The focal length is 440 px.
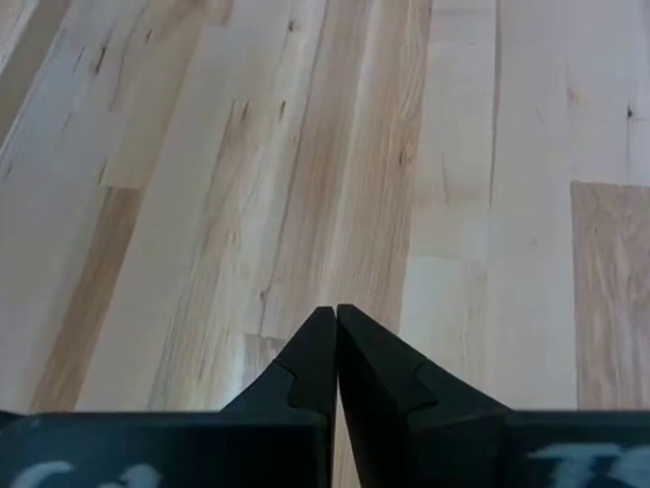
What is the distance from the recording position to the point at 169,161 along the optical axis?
29.7 cm

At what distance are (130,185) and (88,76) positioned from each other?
0.116 m

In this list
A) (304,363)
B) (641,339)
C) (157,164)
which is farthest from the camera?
(157,164)

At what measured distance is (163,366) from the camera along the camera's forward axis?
0.806 ft

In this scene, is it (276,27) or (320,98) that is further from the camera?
(276,27)

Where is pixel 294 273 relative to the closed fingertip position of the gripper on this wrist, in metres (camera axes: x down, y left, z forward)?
(-0.003, 0.020, 0.150)

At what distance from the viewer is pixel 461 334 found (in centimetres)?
23.8

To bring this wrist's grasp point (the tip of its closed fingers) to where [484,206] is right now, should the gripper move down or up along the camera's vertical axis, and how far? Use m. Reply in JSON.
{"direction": "up", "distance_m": 0.042}

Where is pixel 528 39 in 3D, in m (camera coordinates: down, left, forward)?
(-0.137, -0.136, 0.304)

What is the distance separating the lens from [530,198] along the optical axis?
0.862 feet

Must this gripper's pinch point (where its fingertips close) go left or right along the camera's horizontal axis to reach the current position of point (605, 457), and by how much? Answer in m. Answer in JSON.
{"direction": "right", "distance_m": 0.021}

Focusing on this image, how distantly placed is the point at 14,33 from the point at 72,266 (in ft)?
0.546

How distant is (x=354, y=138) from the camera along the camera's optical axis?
11.40 inches

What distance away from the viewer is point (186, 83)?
32.2 centimetres

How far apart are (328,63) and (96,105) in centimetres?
17.9

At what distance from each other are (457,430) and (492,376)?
20.4 centimetres

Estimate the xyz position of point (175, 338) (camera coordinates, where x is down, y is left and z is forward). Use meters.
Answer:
(0.055, 0.088, 0.251)

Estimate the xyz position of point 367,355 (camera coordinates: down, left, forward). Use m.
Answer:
(0.020, -0.007, 0.077)

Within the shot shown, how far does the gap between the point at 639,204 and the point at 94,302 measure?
32.5 centimetres

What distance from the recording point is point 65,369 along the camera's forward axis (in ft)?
0.821

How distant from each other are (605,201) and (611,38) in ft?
0.393

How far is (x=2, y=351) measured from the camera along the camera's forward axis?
0.258 meters

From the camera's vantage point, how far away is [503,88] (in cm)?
29.2

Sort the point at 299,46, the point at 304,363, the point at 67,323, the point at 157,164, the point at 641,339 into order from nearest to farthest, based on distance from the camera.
the point at 304,363, the point at 641,339, the point at 67,323, the point at 157,164, the point at 299,46

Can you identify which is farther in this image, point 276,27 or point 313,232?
point 276,27

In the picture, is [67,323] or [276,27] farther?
[276,27]

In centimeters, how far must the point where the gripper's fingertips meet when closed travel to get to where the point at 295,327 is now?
14.1
